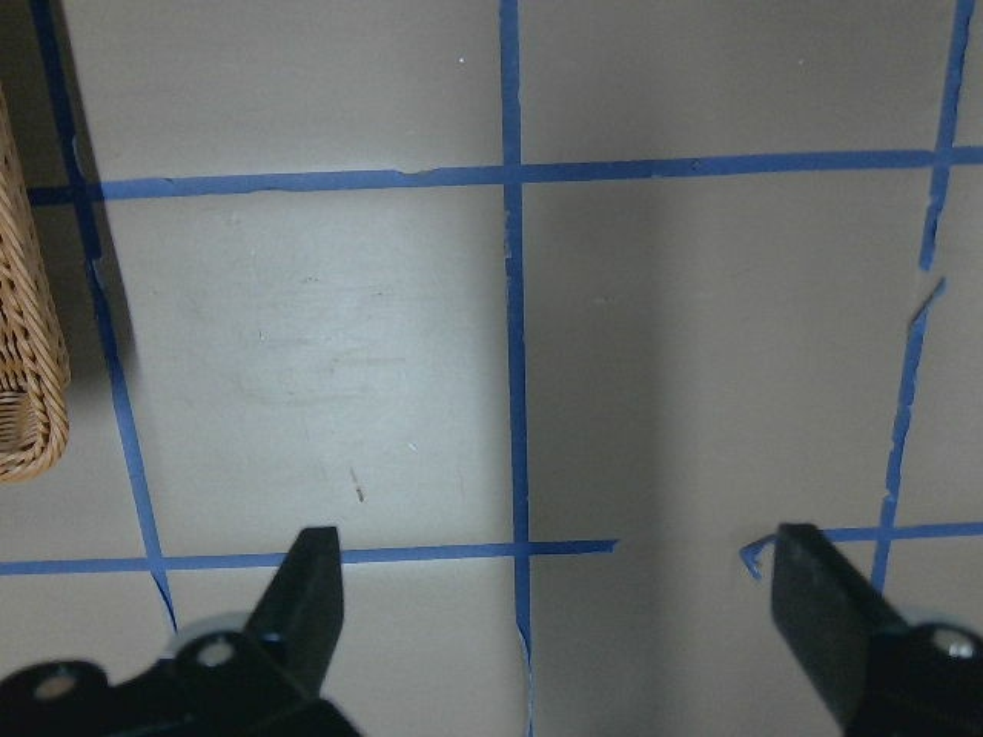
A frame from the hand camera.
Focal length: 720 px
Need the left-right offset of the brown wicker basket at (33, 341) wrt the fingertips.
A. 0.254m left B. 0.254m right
A
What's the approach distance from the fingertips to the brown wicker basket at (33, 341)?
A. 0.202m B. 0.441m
A
